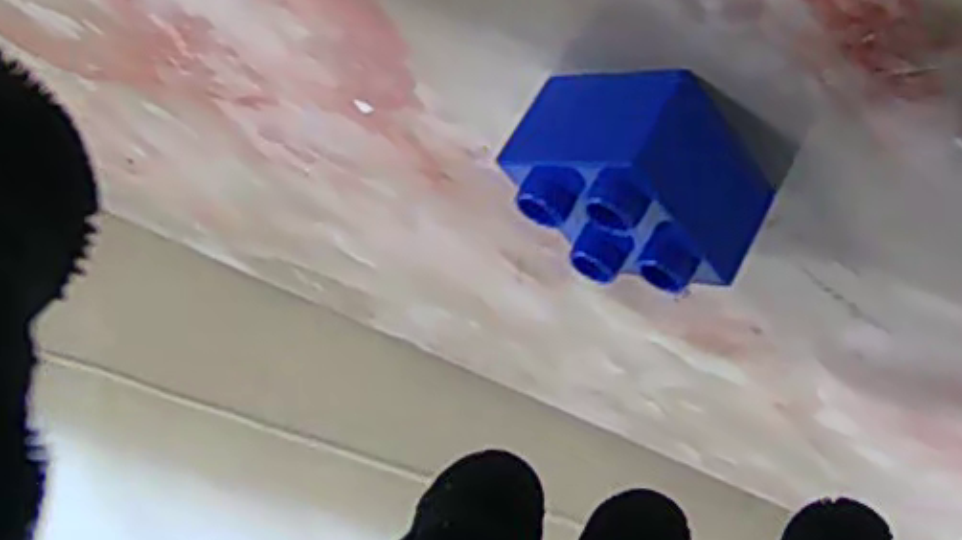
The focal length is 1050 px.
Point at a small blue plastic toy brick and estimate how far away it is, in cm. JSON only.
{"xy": [625, 154], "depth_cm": 15.7}
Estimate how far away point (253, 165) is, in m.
0.294
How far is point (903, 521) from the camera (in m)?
0.281
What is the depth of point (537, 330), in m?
0.293
